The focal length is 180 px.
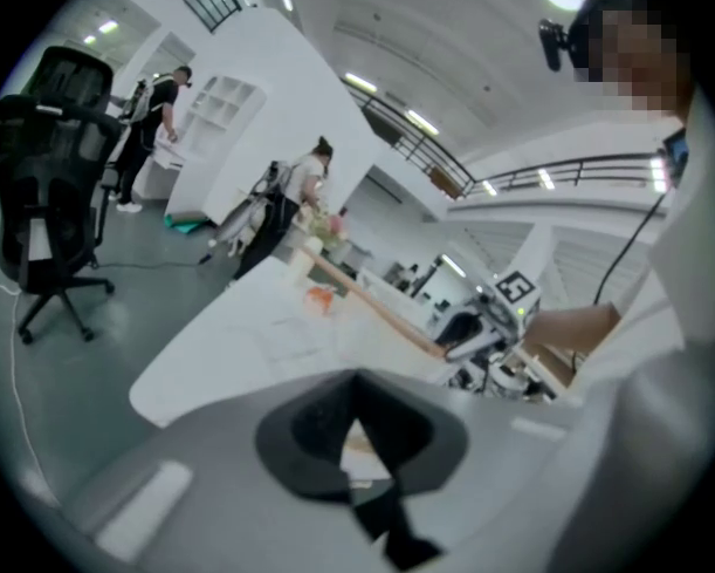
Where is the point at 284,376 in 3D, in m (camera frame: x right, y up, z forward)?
(-0.153, -0.192, 0.335)

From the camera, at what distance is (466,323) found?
10.94 inches

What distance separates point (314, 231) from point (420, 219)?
14.583ft

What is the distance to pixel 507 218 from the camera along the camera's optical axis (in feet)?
6.044

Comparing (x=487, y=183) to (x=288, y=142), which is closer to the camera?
(x=288, y=142)

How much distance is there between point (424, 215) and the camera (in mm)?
4305

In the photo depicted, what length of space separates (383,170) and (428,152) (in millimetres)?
1305

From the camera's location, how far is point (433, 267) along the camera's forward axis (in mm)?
4834

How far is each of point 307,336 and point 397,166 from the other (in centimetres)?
376.2

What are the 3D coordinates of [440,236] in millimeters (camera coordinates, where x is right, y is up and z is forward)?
(2311, 1392, 4535)

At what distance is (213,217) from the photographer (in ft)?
6.260

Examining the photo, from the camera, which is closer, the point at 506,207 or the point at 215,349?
the point at 215,349

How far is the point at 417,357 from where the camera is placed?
550 millimetres

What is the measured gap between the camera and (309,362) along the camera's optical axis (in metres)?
0.412

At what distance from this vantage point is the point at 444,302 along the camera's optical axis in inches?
207.74

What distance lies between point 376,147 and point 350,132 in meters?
0.364

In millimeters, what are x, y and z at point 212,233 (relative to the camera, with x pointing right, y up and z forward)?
(-1918, 691, 1876)

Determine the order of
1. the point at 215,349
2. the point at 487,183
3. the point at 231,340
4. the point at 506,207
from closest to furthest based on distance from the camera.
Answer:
the point at 215,349, the point at 231,340, the point at 506,207, the point at 487,183

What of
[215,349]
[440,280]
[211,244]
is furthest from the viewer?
[440,280]

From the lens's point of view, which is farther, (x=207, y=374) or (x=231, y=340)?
(x=231, y=340)

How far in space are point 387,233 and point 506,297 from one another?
445.3 cm

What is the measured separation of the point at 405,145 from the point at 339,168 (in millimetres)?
2463

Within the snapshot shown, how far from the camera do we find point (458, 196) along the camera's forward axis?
3.546 metres
